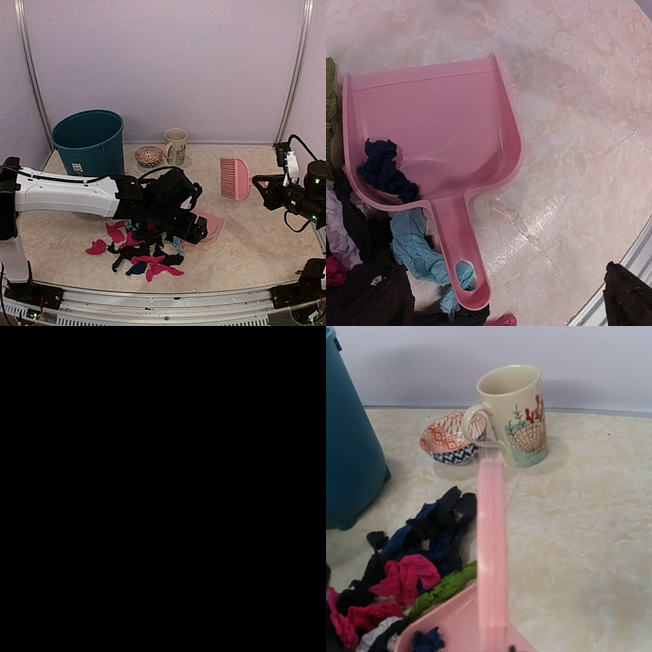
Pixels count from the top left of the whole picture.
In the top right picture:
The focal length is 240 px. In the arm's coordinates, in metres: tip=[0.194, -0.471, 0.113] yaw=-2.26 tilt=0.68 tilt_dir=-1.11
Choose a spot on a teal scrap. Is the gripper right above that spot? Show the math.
Teal scrap: pixel (416, 248)
Where the gripper would land: (474, 248)
Gap right in the image ~ -0.043 m
Gap up in the image ~ -0.002 m
Image right, in the arm's axes = (cos(yaw), sin(yaw)) = (cos(-2.26), sin(-2.26)) = (-0.636, -0.772)
Image up, in the arm's axes = (-sin(yaw), cos(yaw)) = (0.772, -0.636)
Move = gap right * image right + gap up * image up = -0.043 * (-0.636, -0.772) + (-0.002) * (0.772, -0.636) = (0.026, 0.034) m
New position = tip + move = (0.194, -0.471) + (0.026, 0.034) = (0.220, -0.437) m
Length of the move = sqrt(0.026**2 + 0.034**2) = 0.043 m
Lined up (within 0.02 m)? 0.043 >= 0.02, so no
